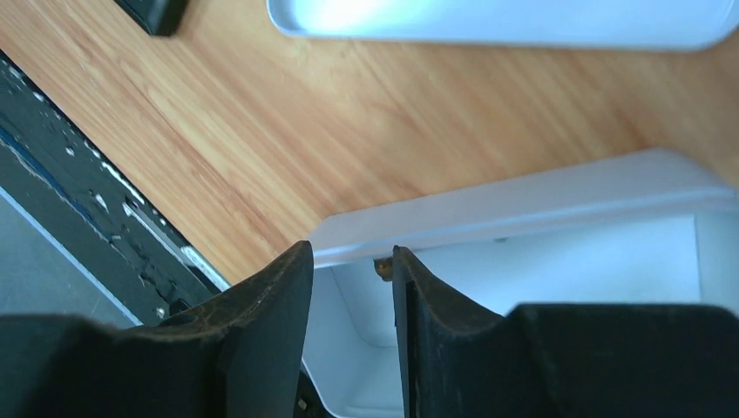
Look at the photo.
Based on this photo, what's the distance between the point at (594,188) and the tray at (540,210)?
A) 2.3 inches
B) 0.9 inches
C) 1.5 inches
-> B) 0.9 inches
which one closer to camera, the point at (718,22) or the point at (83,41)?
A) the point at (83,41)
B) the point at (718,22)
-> B) the point at (718,22)
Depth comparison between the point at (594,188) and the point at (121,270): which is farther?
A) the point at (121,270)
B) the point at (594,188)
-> A) the point at (121,270)
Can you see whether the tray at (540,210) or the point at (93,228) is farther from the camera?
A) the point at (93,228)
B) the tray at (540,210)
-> A) the point at (93,228)
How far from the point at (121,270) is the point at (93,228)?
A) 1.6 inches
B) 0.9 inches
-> A) 1.6 inches
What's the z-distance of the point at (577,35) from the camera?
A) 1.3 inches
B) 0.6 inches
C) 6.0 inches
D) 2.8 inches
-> C) 6.0 inches
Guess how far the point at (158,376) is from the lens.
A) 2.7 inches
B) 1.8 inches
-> B) 1.8 inches
